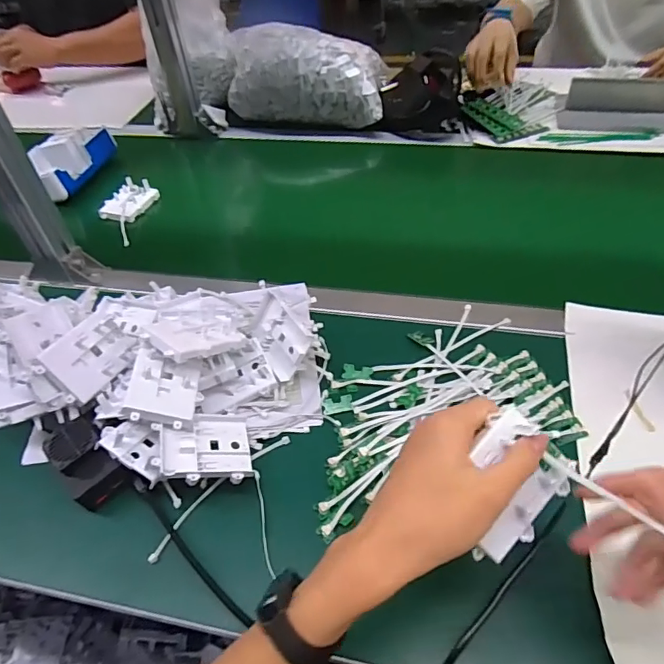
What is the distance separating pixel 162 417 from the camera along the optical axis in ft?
1.421

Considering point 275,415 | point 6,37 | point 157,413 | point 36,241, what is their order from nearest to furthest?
point 157,413
point 275,415
point 36,241
point 6,37

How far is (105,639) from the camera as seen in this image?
69.4 cm

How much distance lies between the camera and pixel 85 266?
0.663 metres

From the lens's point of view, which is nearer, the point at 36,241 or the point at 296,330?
the point at 296,330

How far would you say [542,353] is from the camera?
53.4 cm

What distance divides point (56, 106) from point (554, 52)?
1.203 meters

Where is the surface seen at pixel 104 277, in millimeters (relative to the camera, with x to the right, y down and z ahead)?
(-303, -72, 662)

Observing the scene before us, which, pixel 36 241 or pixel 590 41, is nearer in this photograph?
pixel 36 241

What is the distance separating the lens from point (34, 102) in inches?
45.18

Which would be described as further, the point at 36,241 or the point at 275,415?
the point at 36,241

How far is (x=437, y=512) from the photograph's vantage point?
279 mm

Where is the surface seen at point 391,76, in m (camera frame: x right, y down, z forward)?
(0.119, -0.512, 0.997)

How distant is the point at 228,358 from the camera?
0.496 m

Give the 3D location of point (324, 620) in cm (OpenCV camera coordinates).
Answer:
(-0.4, 15.9, 27.4)

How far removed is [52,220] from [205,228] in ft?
1.687

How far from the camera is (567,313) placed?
56.3cm

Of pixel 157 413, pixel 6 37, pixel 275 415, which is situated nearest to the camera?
pixel 157 413

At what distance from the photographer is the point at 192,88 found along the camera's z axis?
0.887 meters

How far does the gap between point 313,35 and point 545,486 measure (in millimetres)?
854

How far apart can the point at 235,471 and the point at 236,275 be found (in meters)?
0.807

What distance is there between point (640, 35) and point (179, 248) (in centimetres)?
113.1

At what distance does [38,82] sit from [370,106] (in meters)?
0.798
